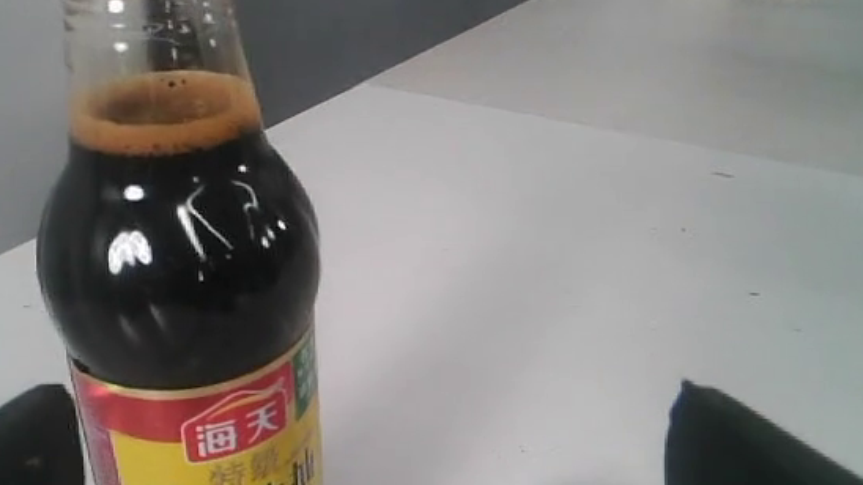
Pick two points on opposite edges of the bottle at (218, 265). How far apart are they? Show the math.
Physical size ≈ 6.5 cm
Opposite edges: (37, 273), (318, 261)
Apparent size = √((318 − 37)² + (273 − 261)²) = 281 px
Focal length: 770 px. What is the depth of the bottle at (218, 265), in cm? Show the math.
Distance = focal length × physical size / apparent size = 770 × 6.5 / 281 = 17.8 cm
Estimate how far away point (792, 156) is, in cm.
61.5
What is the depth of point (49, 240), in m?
0.172
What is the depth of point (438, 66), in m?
0.845
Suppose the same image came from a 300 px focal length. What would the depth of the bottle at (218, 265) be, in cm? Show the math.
Distance = focal length × physical size / apparent size = 300 × 6.5 / 281 = 6.9 cm
